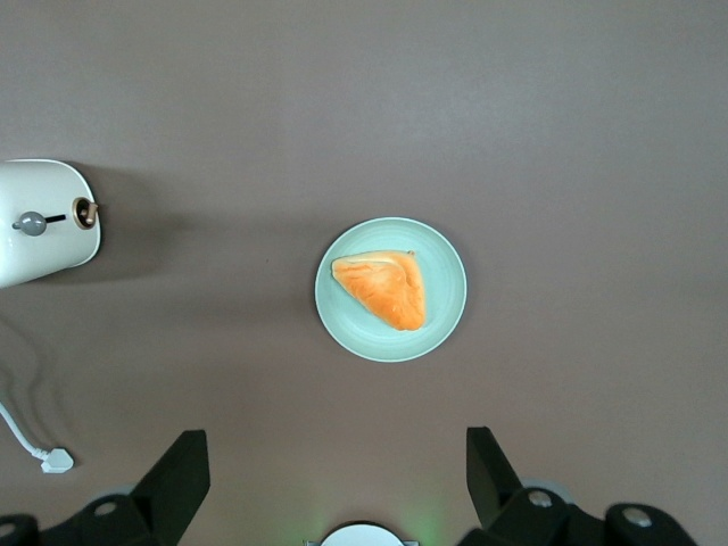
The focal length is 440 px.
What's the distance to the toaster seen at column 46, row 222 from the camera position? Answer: 43.3 cm.
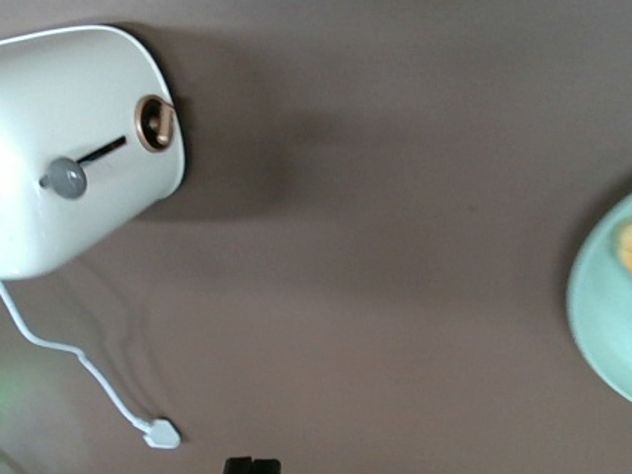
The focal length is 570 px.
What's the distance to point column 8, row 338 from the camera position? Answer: 67.8 cm.
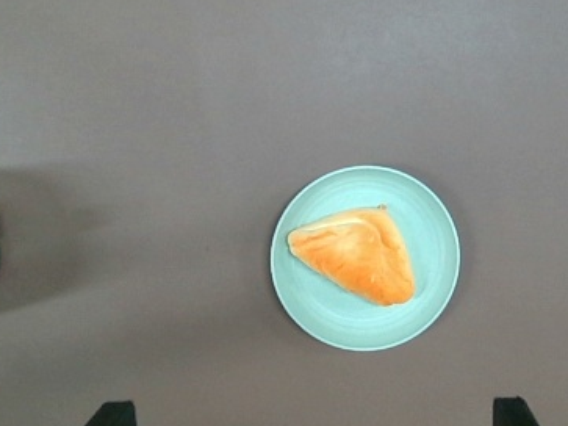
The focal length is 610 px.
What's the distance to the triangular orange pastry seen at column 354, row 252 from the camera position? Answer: 61.2 cm.
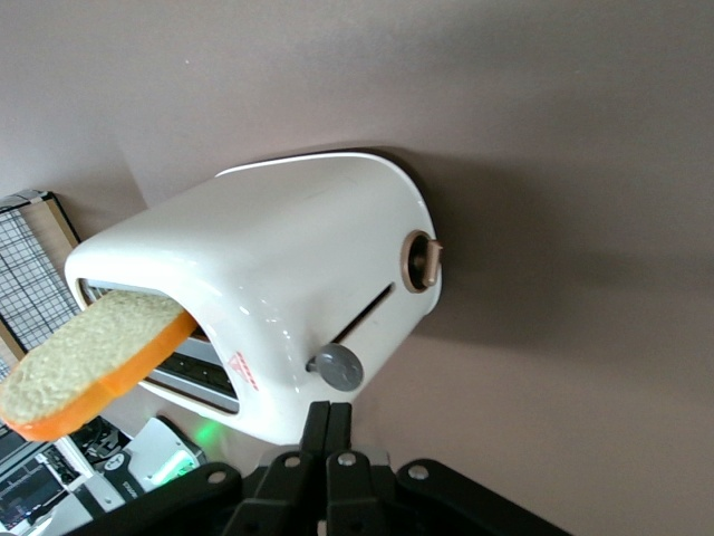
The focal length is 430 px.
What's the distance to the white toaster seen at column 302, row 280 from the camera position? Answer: 20.4 cm.
